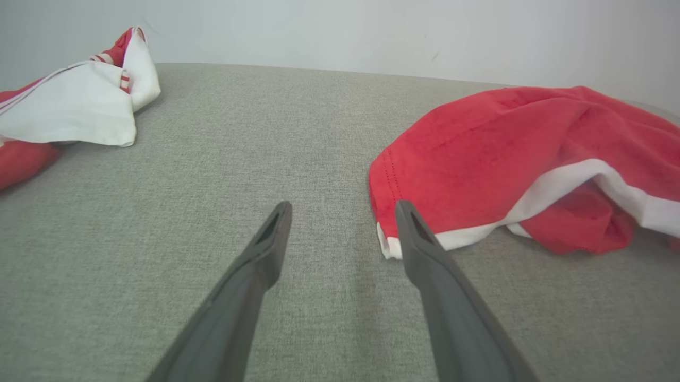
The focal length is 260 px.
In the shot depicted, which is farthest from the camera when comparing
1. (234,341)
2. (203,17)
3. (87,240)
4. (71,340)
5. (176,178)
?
(203,17)

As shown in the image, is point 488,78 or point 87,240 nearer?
point 87,240

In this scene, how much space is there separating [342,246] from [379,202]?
39 millimetres

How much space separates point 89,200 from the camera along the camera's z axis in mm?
174

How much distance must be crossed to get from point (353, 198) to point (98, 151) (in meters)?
0.216

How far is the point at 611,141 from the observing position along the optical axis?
0.166 m

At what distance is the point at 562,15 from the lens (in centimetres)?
50.8

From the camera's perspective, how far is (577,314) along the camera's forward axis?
0.151m

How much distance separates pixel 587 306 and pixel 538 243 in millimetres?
46

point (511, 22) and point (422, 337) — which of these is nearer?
point (422, 337)

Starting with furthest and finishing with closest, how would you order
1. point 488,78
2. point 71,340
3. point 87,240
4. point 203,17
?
point 488,78 → point 203,17 → point 87,240 → point 71,340

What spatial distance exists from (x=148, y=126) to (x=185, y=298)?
0.607 feet

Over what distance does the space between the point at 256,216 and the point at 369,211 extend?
77 mm

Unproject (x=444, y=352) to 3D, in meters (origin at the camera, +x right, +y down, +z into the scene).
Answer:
(0.026, 0.038, 0.065)

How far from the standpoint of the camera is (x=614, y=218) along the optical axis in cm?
15.9

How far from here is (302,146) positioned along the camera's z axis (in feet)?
0.734

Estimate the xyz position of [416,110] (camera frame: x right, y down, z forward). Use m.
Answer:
(0.085, -0.104, 0.287)

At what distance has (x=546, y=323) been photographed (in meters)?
0.147

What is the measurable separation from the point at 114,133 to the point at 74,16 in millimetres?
537

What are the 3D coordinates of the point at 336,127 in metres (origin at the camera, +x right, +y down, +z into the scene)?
(-0.004, -0.073, 0.248)

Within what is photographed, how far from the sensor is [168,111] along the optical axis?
0.256m

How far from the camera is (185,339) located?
5.8cm

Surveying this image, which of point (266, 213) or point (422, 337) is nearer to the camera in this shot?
point (422, 337)
